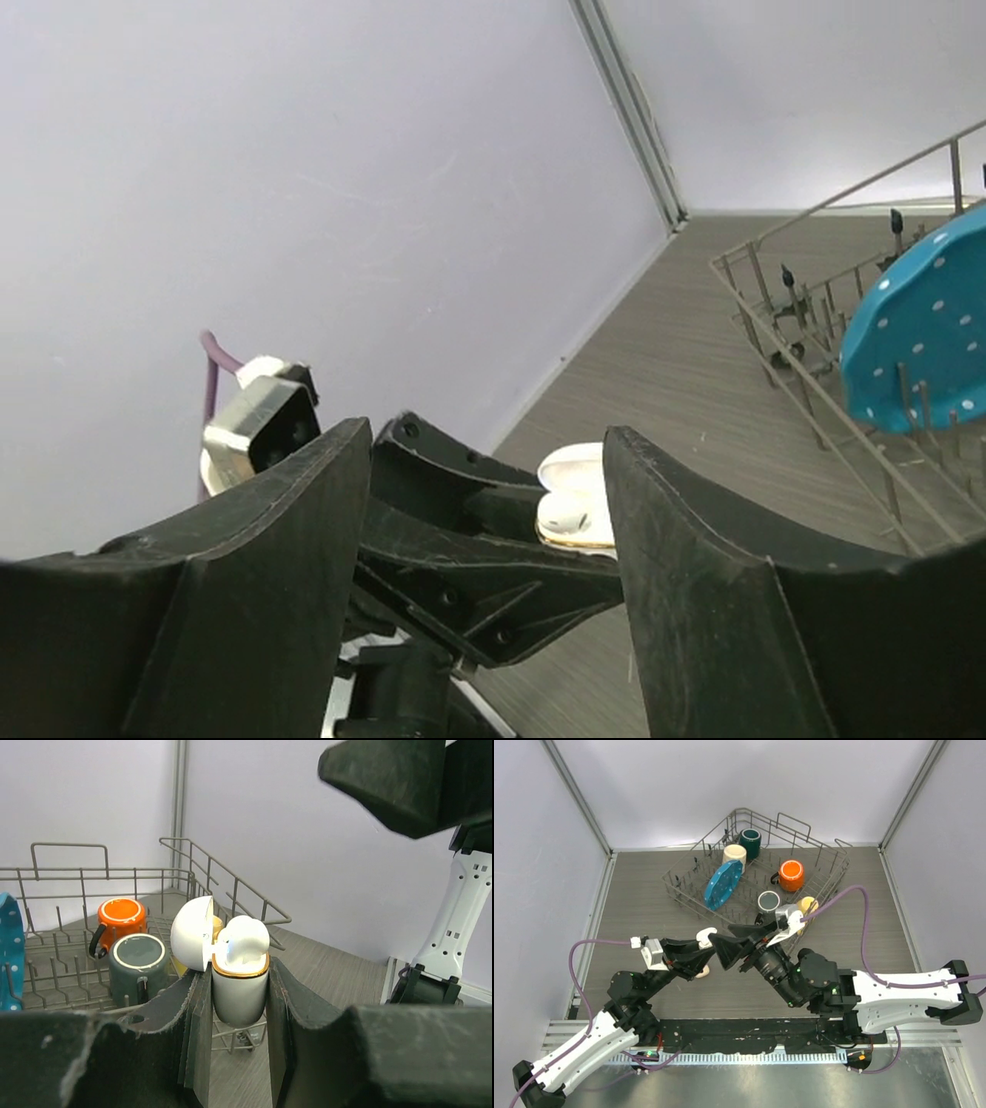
depth of the spot at pixel <517, 408>
I need it in centimetres. 88.4cm
the depth at the case located at <576, 499> in centimetres? 23.3cm
Depth reading at the spot at pixel <507, 605> in centimetres? 23.8cm
ok so the spot at pixel <117, 174> and the spot at pixel <564, 489>, which one is further away from the camera in this shot the spot at pixel <117, 174>
Give me the depth of the spot at pixel <250, 120>. I need it in centimetres. 60.1cm
Find how much deeper the spot at pixel <701, 246> is than the spot at pixel <303, 417> in this image. I need it in centimetres. 59.8cm
